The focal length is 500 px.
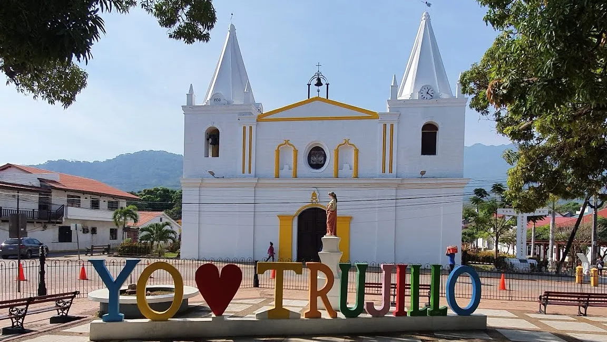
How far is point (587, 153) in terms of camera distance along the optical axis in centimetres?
1069

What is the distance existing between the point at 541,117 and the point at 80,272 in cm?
1555

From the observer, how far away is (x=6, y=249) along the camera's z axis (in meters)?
25.0

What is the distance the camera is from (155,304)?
32.6 feet

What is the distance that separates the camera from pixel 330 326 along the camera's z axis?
9.12m

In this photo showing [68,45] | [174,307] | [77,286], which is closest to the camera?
[68,45]

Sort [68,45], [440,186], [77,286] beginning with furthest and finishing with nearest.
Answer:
[440,186] → [77,286] → [68,45]

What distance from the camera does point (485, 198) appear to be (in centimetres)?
2927

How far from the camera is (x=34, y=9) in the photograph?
5367mm

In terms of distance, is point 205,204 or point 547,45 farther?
point 205,204

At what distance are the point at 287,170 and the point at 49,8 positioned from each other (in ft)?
68.4

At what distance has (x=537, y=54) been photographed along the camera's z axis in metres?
7.07

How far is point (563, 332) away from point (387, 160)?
15.8 meters

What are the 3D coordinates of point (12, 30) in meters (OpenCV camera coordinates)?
(-3.18, -1.53, 5.41)

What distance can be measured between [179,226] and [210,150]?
83.3 feet

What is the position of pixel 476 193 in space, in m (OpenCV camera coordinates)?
(9.76, 1.29, 27.92)

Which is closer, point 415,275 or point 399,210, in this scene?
point 415,275

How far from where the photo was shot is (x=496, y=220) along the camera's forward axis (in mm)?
29547

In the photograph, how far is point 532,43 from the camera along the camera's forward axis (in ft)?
23.2

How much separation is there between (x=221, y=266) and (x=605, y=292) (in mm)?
15669

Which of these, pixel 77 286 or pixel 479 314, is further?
pixel 77 286

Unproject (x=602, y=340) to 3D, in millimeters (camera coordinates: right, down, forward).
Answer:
(5452, 3088, 9031)

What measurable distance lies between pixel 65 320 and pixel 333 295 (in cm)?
538
